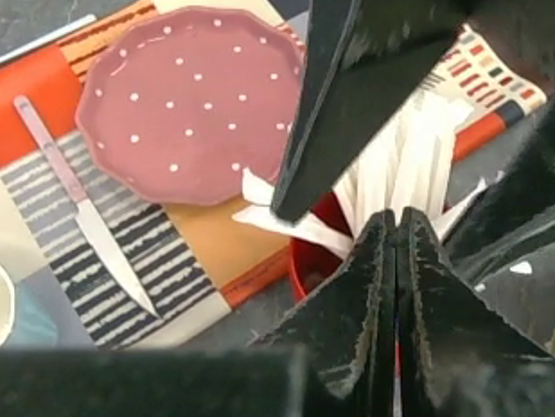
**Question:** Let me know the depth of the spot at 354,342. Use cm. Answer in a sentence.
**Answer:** Measured from the camera, the spot at 354,342 is 8.3 cm away.

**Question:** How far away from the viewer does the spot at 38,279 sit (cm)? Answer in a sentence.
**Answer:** The range from the camera to the spot at 38,279 is 58.0 cm.

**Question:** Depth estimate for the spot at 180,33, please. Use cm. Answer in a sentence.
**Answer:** The photo places the spot at 180,33 at a depth of 65.2 cm.

